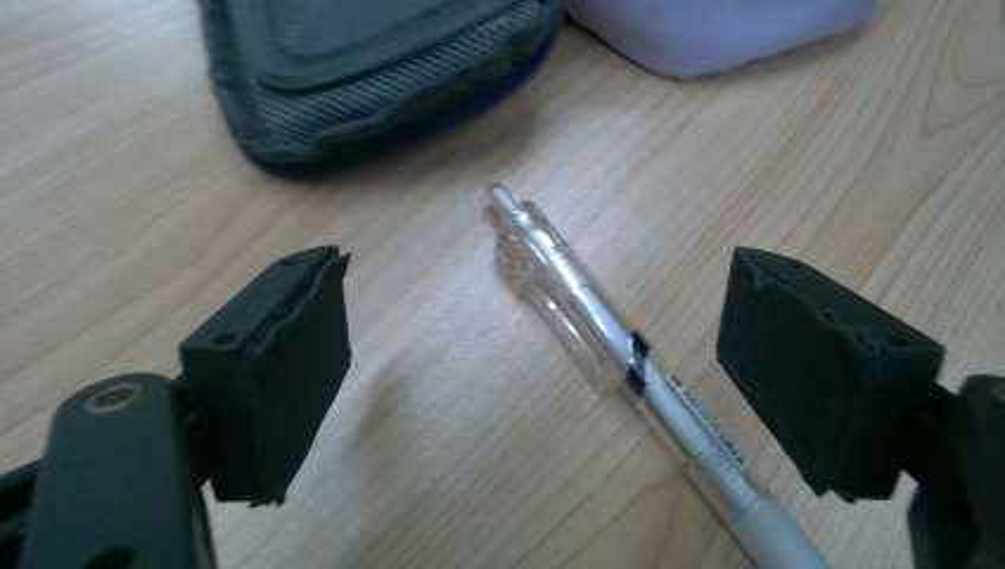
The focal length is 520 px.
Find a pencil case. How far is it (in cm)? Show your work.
Location: (347, 77)
Edges: (214, 88), (515, 88)
Span in the image = 515 - 214 = 301 px
Physical span ~ 8.7 cm
Depth = focal length * physical span / span in the image = 520 * 8.7 / 301 = 15.0 cm
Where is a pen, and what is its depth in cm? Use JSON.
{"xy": [539, 261], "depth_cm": 12.9}
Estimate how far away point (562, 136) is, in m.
0.156
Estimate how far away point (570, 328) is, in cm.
13.0
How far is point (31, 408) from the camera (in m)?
0.118
